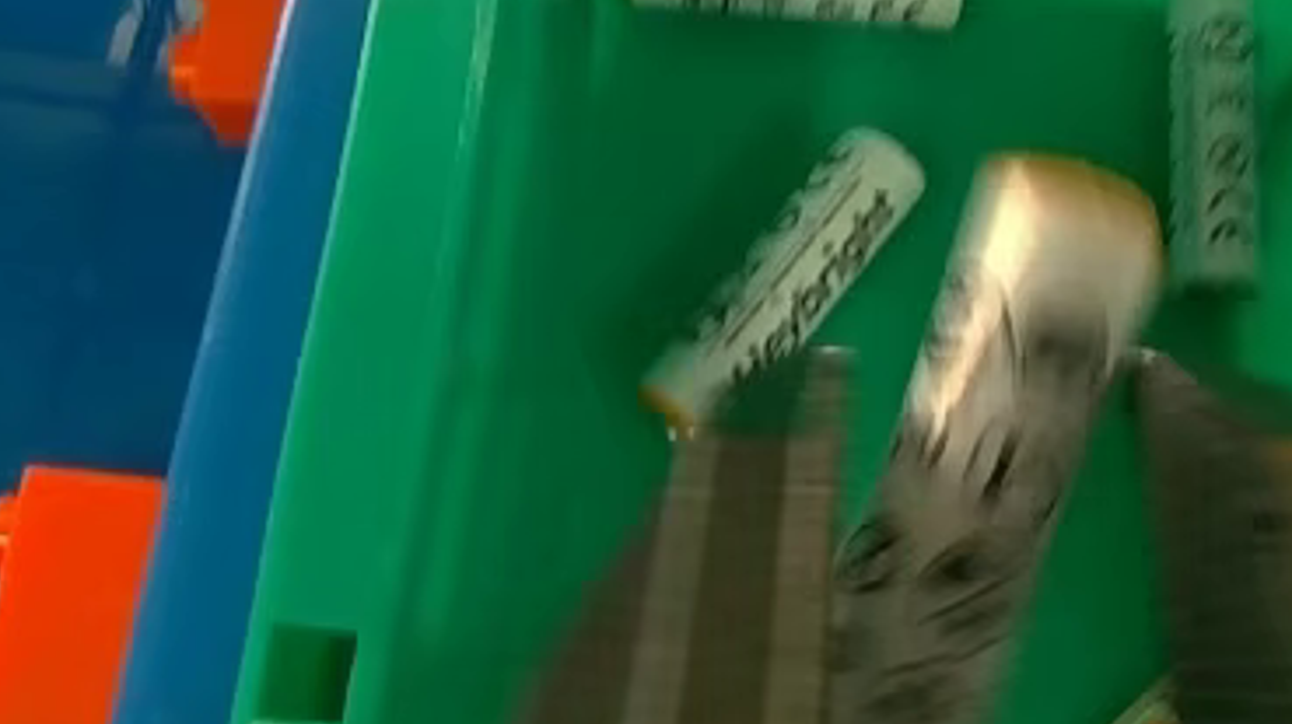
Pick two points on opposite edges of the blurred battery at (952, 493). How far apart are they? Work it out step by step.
True size ≈ 1.4 cm
Edge pixels: (883, 469), (1055, 529)
Apparent size = √((1055 - 883)² + (529 - 469)²) = 182 px
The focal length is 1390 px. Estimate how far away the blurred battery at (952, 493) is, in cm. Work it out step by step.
Distance from the camera = focal length × true size / apparent size = 1390 × 1.4 / 182 = 10.7 cm
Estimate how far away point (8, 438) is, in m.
0.18
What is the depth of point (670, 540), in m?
0.07
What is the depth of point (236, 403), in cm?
11.9
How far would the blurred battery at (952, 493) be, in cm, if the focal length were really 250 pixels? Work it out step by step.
Distance from the camera = focal length × true size / apparent size = 250 × 1.4 / 182 = 1.9 cm
